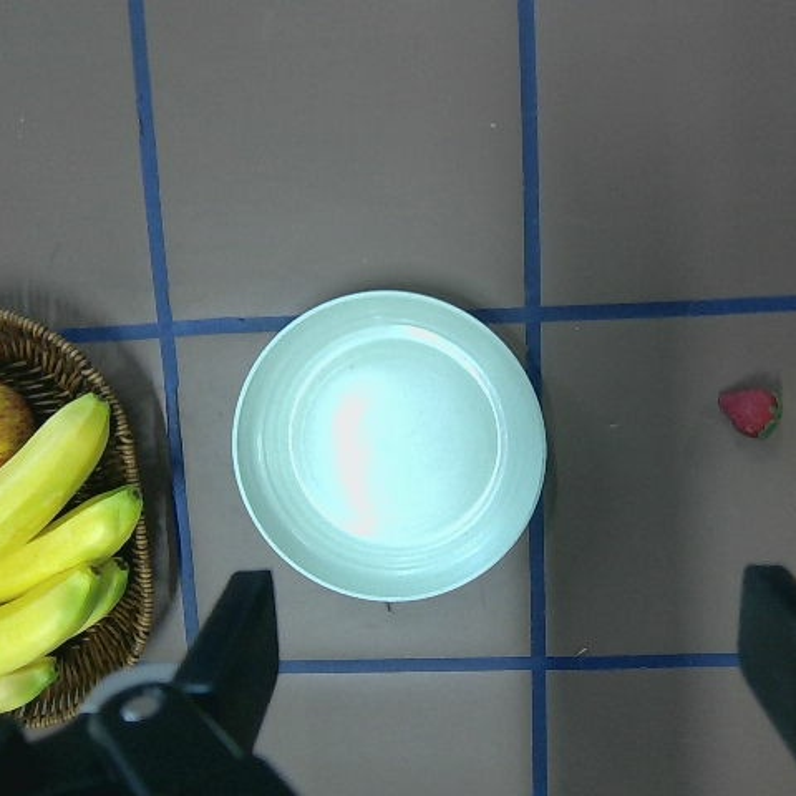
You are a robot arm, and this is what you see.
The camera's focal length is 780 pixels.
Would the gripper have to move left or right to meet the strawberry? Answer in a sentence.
It's right for the strawberry.
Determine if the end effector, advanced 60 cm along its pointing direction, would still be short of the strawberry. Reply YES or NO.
NO.
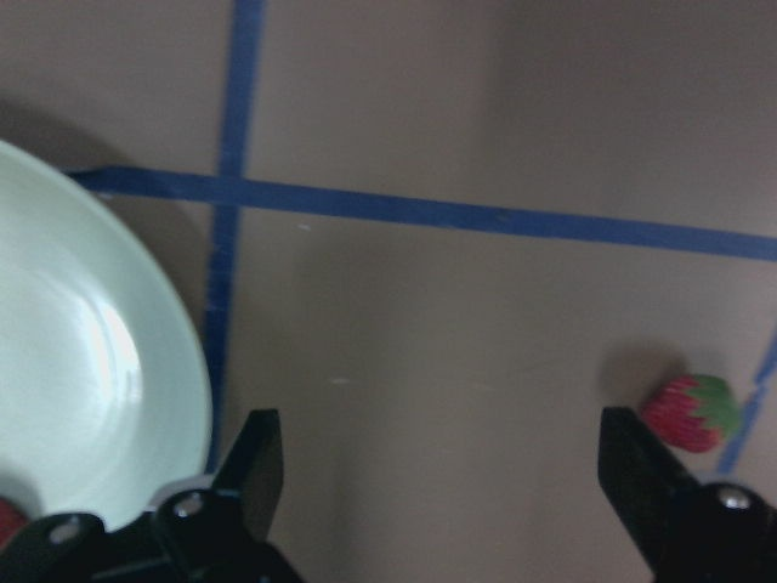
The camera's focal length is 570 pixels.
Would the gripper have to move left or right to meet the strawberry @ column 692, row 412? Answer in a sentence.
It's right for the strawberry @ column 692, row 412.
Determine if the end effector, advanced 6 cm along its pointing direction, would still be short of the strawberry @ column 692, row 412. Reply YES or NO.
YES.
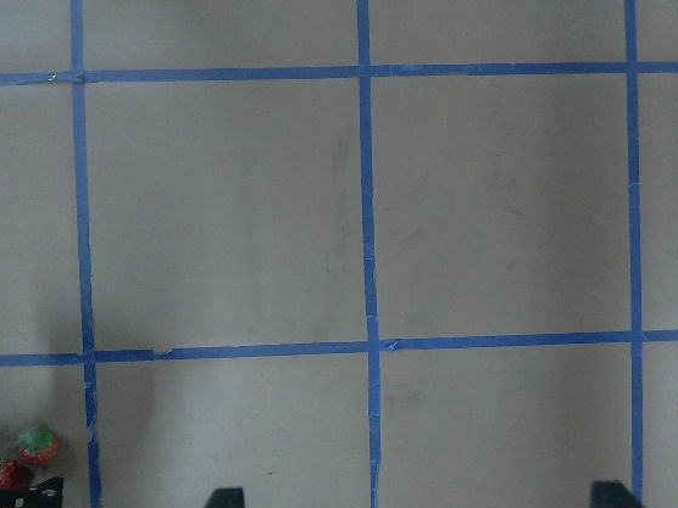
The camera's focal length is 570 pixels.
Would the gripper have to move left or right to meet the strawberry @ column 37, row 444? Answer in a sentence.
It's left for the strawberry @ column 37, row 444.
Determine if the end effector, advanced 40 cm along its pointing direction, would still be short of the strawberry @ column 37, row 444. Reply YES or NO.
NO.
